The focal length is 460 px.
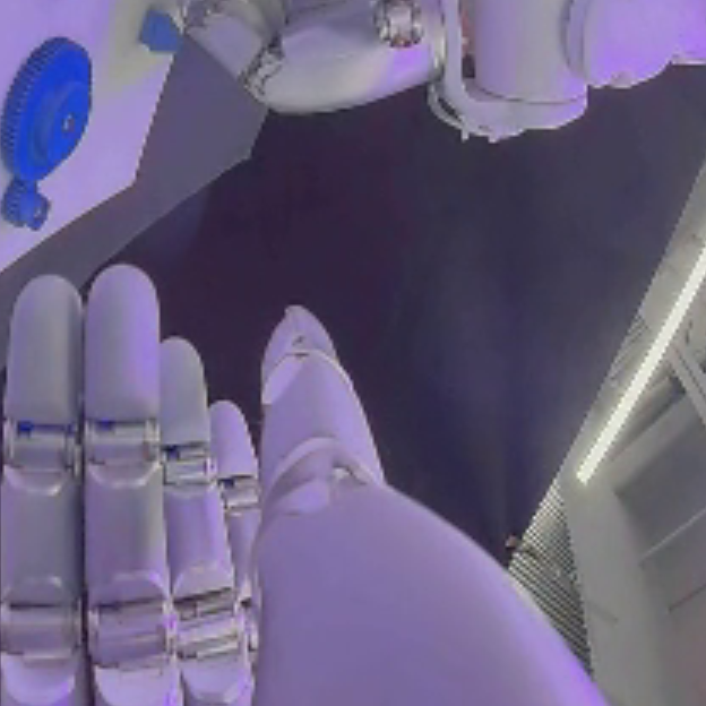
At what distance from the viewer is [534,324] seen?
4.164 feet

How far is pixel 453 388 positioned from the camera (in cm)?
127.6

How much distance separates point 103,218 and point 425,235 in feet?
3.065

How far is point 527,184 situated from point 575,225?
17.5cm

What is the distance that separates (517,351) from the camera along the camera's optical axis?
1277 millimetres

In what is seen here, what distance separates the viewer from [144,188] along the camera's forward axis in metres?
0.409

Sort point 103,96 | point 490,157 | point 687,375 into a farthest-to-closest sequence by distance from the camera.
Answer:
point 687,375 > point 490,157 > point 103,96

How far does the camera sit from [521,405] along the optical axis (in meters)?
1.312

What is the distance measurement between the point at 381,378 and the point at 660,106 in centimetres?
109.8

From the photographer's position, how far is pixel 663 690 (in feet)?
6.120

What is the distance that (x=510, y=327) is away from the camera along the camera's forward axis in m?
1.261

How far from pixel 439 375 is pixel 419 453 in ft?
0.626

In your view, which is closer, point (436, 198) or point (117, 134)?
point (117, 134)

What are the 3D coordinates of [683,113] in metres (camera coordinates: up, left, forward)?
(0.676, -1.015, 1.214)

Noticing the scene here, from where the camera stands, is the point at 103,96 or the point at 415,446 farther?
the point at 415,446

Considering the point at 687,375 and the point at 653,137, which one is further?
the point at 687,375

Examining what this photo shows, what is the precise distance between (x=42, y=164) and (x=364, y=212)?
0.988 m

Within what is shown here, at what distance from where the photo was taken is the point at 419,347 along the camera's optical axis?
4.081ft

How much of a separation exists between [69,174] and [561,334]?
4.223 ft

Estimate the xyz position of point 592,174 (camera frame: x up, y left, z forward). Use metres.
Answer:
(0.439, -0.665, 1.209)

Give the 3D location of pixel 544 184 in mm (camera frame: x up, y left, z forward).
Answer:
(389, -513, 1199)

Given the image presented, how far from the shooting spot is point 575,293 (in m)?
1.265

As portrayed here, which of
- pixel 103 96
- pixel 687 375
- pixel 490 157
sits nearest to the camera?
pixel 103 96
